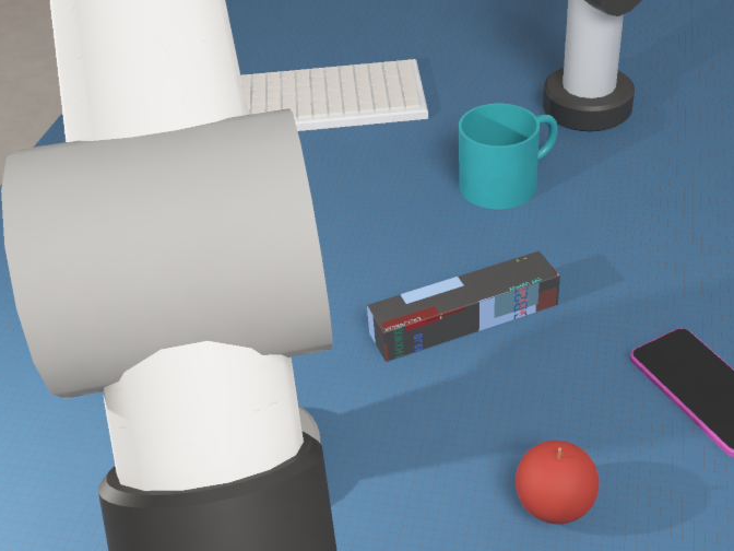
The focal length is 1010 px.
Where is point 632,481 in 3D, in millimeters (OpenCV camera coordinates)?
(218, 169, 821)

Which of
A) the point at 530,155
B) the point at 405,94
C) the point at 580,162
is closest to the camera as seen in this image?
the point at 530,155

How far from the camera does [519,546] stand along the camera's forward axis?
0.784 m

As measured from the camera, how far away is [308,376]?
93.6cm

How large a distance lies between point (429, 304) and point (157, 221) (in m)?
0.659

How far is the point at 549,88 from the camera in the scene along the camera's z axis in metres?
1.221

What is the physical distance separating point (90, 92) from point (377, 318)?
618 millimetres

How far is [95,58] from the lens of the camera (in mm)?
333

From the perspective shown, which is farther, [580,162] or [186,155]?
[580,162]

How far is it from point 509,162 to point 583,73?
0.194m

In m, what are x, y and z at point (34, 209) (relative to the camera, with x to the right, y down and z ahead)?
(-0.095, -0.019, 0.295)

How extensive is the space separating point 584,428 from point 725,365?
147mm

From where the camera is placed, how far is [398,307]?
94.0 centimetres

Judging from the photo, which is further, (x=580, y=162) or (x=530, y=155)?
(x=580, y=162)

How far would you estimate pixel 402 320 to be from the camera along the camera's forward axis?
0.927 metres

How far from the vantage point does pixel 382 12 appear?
4.834ft

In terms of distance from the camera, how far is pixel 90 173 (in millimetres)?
301

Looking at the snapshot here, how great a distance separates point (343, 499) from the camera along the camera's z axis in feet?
2.722

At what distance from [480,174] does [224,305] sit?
31.80 inches

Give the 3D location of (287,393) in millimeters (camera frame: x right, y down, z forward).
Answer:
(-26, 38, 330)

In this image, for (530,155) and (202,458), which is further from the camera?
(530,155)

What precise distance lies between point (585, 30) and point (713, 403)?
1.582ft

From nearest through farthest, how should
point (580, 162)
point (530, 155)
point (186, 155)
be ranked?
point (186, 155)
point (530, 155)
point (580, 162)
